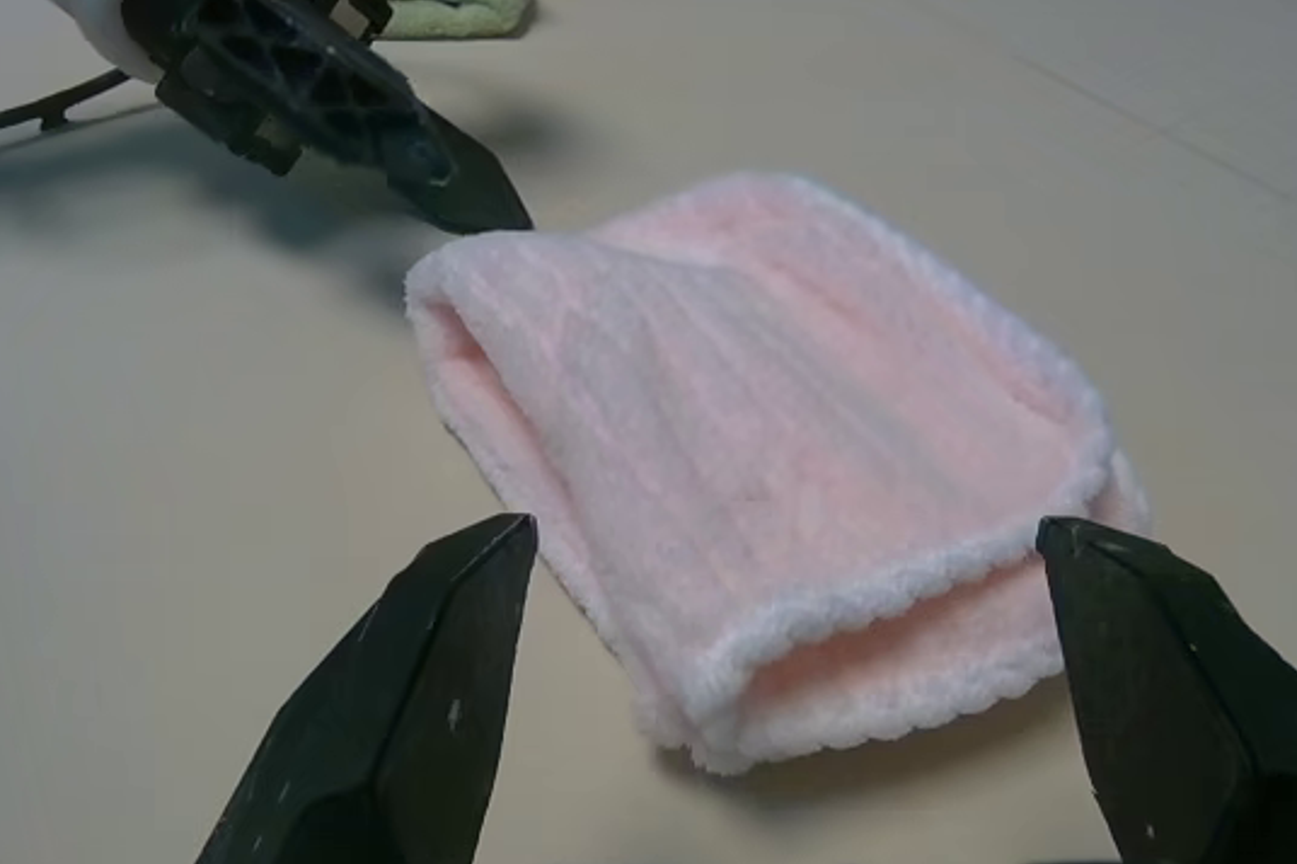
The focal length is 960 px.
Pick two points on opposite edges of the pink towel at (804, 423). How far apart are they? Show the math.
True size ≈ 13.8 cm
Opposite edges: (562, 581), (990, 303)
Apparent size = sqrt((990 - 562)^2 + (581 - 303)^2) = 510 px
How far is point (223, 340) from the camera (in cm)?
30.9
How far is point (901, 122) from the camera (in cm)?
44.7
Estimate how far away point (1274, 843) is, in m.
0.078
